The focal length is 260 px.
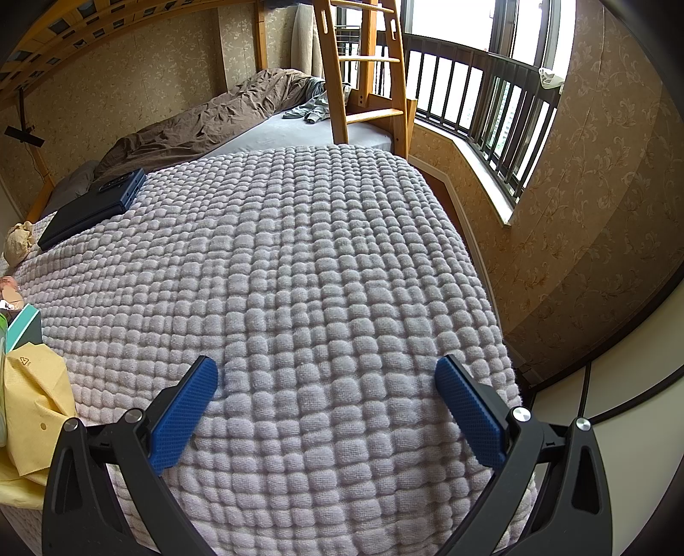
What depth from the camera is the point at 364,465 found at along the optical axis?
0.289ft

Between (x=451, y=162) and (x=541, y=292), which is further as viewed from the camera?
(x=451, y=162)

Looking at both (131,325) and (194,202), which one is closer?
(131,325)

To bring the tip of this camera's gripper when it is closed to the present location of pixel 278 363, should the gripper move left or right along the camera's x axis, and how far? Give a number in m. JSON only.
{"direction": "left", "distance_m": 0.024}

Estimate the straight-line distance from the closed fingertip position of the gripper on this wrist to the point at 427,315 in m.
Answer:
0.055

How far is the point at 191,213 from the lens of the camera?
7.06 inches

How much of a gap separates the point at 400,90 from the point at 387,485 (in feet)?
4.400

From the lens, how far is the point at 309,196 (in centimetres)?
19.0

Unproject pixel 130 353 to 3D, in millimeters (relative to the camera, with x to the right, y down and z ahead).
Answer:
(-113, 37, 114)

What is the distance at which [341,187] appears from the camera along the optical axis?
0.642 ft

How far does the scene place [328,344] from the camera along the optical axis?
120mm

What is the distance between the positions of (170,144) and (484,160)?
5.902 ft

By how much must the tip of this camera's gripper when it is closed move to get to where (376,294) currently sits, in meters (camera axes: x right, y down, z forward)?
(0.024, -0.033, 0.007)

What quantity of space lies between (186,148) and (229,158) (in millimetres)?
1194

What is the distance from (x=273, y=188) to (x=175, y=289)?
11.0 cm

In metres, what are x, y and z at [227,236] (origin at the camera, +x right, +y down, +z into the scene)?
(-0.067, -0.034, 0.163)

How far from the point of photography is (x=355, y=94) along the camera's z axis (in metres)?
1.181

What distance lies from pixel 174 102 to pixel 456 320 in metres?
2.486

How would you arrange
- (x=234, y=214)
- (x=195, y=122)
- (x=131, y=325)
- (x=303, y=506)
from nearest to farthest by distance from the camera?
1. (x=303, y=506)
2. (x=131, y=325)
3. (x=234, y=214)
4. (x=195, y=122)

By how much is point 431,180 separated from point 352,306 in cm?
184.4

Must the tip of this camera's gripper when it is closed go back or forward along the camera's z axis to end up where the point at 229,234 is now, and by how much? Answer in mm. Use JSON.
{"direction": "forward", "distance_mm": 34}

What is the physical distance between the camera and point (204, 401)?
3.69 inches

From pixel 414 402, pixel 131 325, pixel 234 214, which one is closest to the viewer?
pixel 414 402

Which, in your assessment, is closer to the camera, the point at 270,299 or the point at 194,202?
the point at 270,299

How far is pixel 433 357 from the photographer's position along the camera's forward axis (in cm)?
11.6

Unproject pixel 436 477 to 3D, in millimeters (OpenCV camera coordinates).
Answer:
(45, 79, 82)

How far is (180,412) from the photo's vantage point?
0.075 m
